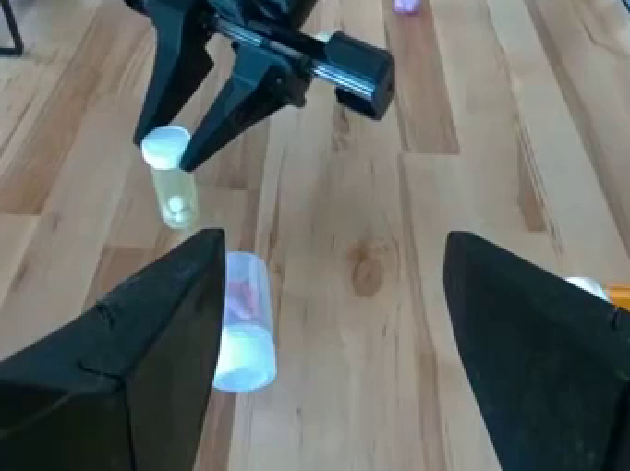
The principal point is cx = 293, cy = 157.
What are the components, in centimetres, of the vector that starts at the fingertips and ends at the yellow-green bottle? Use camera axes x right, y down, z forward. -7.8, -2.5, 20.8
